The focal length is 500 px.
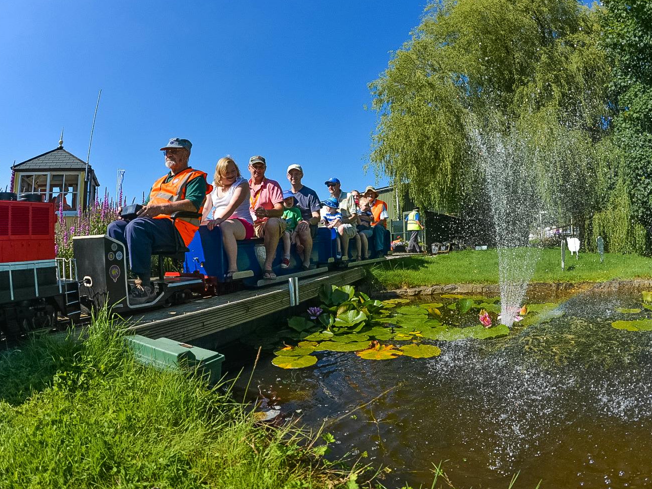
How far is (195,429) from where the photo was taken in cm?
268

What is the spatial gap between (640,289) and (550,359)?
6918 mm

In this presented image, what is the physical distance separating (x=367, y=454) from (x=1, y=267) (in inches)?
117

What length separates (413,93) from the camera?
15636 millimetres

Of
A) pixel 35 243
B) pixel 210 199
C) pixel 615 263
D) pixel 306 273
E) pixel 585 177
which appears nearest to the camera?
pixel 35 243

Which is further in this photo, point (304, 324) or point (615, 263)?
point (615, 263)

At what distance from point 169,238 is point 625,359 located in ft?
14.6

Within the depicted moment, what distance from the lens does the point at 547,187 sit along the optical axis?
14276mm

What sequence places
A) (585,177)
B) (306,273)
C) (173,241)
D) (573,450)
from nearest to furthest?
1. (573,450)
2. (173,241)
3. (306,273)
4. (585,177)

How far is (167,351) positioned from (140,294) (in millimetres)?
1572

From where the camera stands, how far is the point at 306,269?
25.6 feet

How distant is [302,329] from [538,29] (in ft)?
47.1

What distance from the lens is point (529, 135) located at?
14464mm

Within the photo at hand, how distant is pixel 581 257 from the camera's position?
1348 cm

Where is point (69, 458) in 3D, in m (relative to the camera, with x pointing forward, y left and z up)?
(2.20, 1.13, -0.95)

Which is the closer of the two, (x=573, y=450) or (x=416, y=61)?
(x=573, y=450)

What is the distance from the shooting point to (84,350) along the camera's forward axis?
10.9 ft

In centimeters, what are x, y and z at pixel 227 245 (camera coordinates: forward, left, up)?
(571, 113, -1)

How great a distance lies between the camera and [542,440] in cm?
314

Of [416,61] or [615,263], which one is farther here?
[416,61]

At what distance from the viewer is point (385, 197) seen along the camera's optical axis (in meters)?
22.6

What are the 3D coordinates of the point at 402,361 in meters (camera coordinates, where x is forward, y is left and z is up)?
(4.86, -0.73, -1.12)

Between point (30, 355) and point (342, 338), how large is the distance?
333 cm
